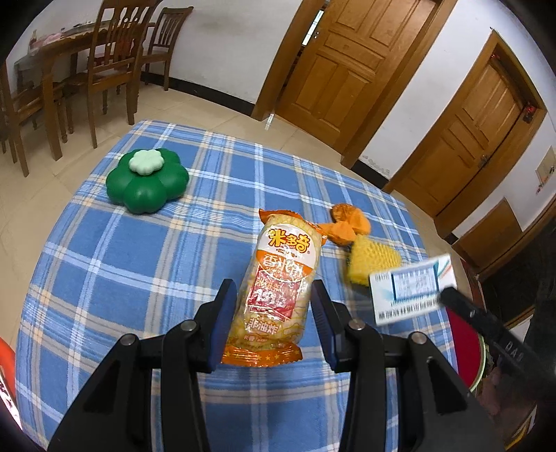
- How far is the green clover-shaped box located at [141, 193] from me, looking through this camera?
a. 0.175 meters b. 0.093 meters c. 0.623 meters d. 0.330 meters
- a.
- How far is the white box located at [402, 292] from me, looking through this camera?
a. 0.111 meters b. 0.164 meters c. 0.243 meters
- b.
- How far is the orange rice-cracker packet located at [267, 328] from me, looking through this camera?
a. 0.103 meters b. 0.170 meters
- a.
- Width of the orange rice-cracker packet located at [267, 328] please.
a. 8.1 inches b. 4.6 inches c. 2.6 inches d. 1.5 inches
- d.
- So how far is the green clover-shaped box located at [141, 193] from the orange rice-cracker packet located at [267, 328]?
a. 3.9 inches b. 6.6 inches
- b.
